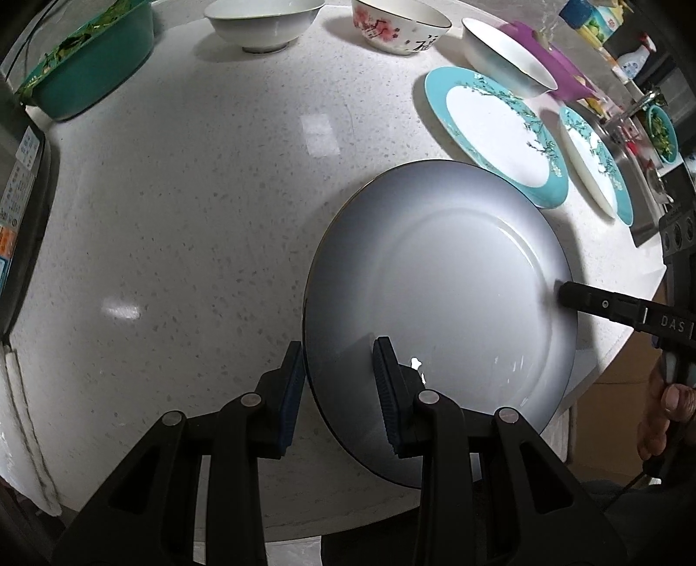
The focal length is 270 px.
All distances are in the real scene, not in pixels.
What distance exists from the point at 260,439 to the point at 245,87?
0.237 meters

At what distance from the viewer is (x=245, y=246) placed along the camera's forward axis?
14.0 centimetres

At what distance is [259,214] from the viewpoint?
0.479ft

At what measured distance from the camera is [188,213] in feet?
0.454

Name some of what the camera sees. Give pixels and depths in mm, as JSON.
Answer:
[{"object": "speckled counter", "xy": [196, 218], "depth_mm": 139}, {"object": "grey plate", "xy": [440, 305], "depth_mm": 143}]

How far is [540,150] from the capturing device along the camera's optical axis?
0.211 meters

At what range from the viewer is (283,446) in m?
0.065

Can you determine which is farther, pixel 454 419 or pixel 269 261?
pixel 269 261

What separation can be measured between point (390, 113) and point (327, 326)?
0.561 feet

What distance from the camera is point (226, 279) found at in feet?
0.442

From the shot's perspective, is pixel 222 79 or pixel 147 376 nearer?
pixel 147 376

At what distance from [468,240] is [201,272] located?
0.521 ft

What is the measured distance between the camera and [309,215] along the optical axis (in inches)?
5.93

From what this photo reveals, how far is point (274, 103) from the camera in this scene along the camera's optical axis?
166 mm

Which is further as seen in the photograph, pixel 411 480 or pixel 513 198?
pixel 513 198

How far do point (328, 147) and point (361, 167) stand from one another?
2.7 cm

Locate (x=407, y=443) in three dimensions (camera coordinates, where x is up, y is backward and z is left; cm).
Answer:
(-4.4, -6.3, -1.8)

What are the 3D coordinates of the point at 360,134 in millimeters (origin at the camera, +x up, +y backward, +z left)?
(105, -169, -14)
